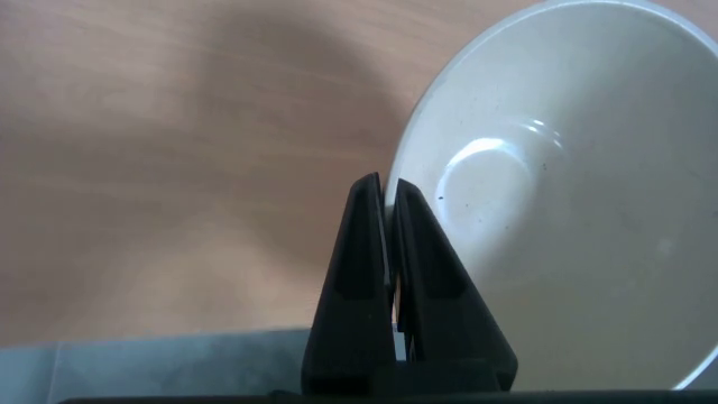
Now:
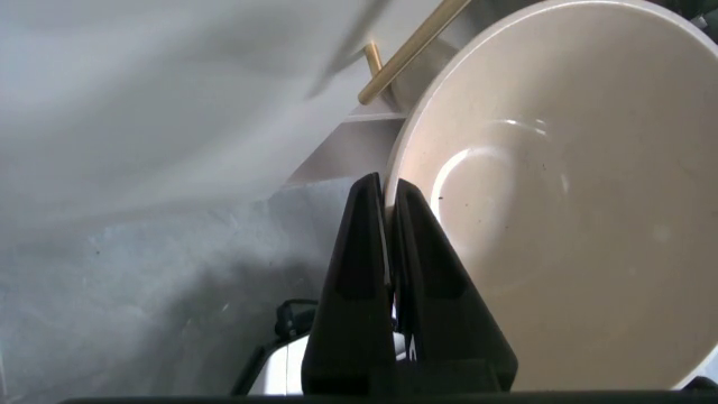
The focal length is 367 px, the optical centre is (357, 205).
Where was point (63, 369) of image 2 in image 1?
out of view
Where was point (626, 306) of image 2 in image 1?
out of view
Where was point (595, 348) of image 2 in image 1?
out of view
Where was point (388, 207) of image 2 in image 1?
on the gripper
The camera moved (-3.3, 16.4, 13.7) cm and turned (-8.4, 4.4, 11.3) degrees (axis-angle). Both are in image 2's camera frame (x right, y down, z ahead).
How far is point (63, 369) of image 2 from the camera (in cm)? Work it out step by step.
In image 1: out of view, so can't triangulate
Estimated depth ≈ 57.2 cm
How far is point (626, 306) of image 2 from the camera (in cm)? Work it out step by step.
In image 1: out of view, so can't triangulate
Estimated depth ≈ 14.3 cm
